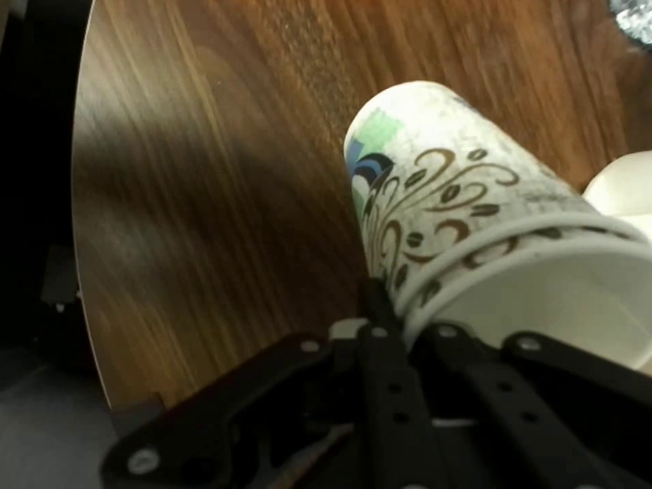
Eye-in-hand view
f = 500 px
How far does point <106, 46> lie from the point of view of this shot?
24.0 centimetres
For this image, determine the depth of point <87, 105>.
24.0 centimetres
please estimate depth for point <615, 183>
28.1 centimetres
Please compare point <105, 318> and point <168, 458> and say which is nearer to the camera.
point <168, 458>
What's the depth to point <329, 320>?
27.8 centimetres
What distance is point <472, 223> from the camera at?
13.4 centimetres
